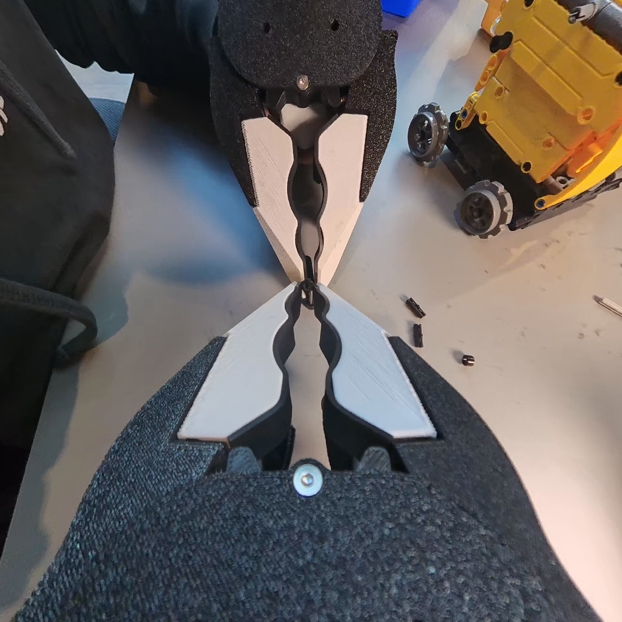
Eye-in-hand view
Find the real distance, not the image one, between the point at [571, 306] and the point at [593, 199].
approximately 104 mm
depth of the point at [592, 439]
approximately 160 mm
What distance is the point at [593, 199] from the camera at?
approximately 214 mm
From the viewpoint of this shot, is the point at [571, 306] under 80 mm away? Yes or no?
no
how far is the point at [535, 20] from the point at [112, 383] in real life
approximately 316 mm
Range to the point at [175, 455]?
approximately 59 mm
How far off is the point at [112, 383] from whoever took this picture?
approximately 172 mm
